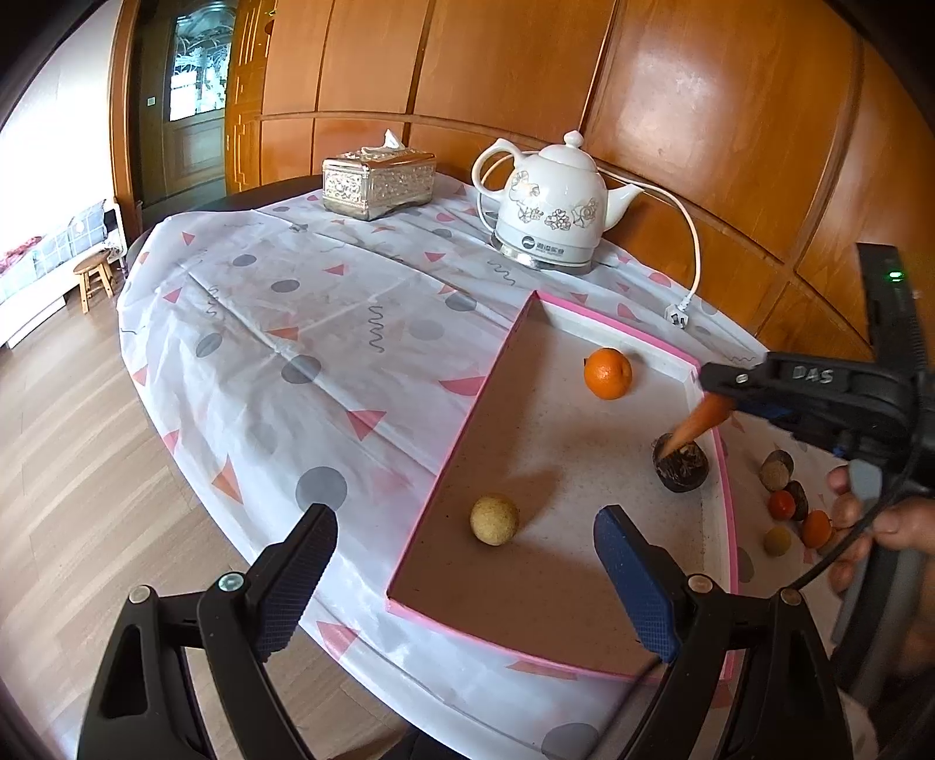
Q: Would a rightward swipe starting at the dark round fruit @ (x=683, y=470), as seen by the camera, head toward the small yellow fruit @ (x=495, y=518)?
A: no
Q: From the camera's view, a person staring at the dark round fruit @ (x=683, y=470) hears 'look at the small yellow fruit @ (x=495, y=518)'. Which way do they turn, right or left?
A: left
